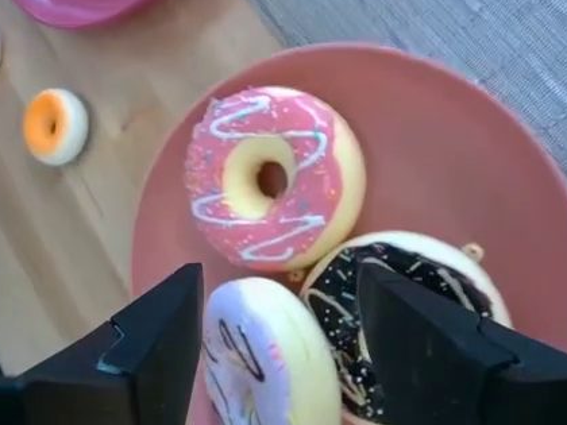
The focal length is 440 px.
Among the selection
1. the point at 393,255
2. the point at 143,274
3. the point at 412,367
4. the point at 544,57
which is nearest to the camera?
the point at 412,367

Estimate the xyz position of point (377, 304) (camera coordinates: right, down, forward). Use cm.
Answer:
(2.0, 2.0, 9.6)

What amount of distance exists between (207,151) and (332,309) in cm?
8.8

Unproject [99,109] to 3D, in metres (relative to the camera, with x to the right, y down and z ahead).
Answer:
(-0.118, -0.066, 0.272)

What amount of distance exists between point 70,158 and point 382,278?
23.9cm

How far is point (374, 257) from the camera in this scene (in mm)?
155

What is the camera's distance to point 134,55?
0.260 m

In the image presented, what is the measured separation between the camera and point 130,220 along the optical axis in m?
0.263

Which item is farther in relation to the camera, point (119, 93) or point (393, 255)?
point (119, 93)

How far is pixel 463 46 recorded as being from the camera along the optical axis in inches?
7.59

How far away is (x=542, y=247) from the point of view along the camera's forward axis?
158mm

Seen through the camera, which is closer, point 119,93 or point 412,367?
point 412,367

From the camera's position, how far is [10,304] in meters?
0.304

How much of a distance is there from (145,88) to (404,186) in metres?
0.162

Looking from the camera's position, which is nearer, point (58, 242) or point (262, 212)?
point (262, 212)

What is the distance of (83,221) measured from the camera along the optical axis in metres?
0.277

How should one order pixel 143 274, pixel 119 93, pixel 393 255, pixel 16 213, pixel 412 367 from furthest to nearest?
pixel 16 213, pixel 119 93, pixel 143 274, pixel 393 255, pixel 412 367

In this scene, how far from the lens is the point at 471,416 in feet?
0.218

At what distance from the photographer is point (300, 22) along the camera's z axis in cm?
22.0

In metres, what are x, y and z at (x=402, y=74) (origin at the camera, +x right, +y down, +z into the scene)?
(0.046, -0.054, 0.175)

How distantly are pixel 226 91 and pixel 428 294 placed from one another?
0.146 m

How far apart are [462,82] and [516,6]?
0.052 m

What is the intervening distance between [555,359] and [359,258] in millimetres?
94
